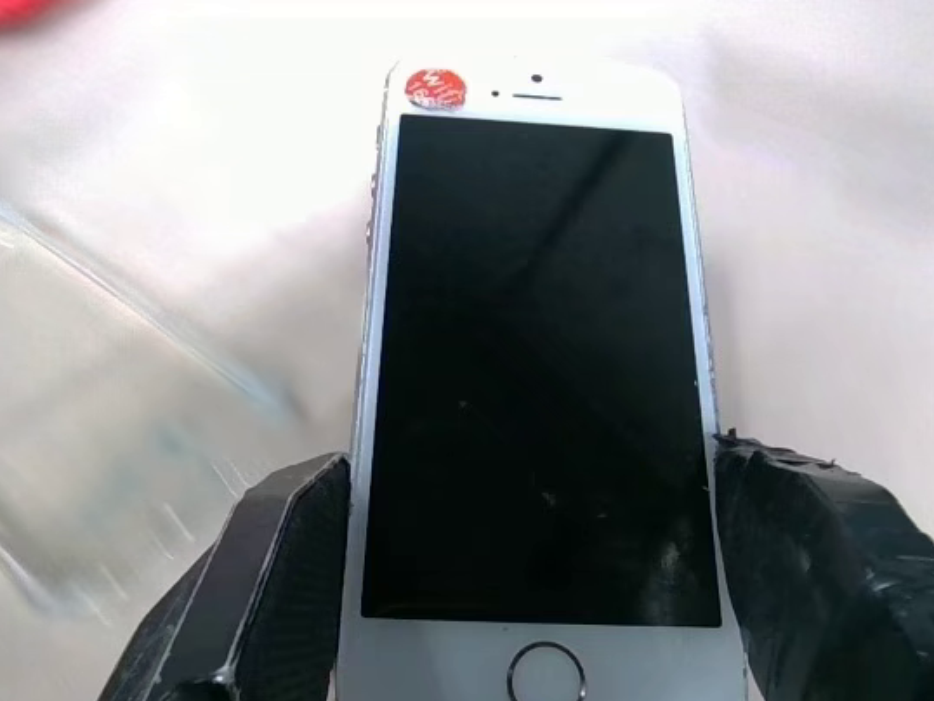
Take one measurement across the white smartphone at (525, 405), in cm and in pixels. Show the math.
Real span: about 5.4 cm
Edge pixels: (358, 403), (714, 408)
Apparent span = sqrt((714 - 358)^2 + (408 - 403)^2) = 356 px
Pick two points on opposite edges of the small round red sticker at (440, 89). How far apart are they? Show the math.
Real span: about 1.1 cm
Edge pixels: (405, 89), (466, 89)
Apparent span = 466 - 405 = 61 px
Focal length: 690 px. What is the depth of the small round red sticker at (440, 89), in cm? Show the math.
Distance from the camera = focal length * real span / apparent span = 690 * 1.1 / 61 = 12.4 cm
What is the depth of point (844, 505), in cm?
7.0
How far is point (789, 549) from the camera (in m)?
0.077
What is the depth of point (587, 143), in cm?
12.6
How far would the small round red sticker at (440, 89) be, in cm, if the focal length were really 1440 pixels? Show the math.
Distance from the camera = focal length * real span / apparent span = 1440 * 1.1 / 61 = 26.0 cm
